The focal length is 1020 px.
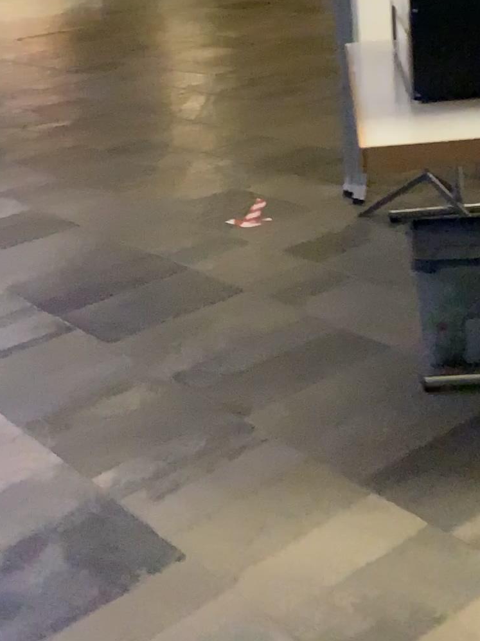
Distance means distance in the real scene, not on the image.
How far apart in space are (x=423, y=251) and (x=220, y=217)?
1569mm

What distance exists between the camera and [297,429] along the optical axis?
109 inches

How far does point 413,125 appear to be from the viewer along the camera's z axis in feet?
8.82

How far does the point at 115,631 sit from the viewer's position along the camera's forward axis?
210cm

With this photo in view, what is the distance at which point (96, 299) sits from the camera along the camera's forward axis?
12.2 feet

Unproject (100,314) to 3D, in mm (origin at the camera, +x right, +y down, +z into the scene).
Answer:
(-487, -25, 3601)

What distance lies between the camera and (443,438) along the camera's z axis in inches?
104

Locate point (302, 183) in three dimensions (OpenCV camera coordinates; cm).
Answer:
(30, -64, 479)

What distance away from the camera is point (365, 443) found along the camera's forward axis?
2.66 m

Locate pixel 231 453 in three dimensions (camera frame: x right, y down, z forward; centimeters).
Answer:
(-2, 34, 269)

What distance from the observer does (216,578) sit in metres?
2.22

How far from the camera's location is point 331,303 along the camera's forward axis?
349 centimetres

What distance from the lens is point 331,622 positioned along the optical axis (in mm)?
2063
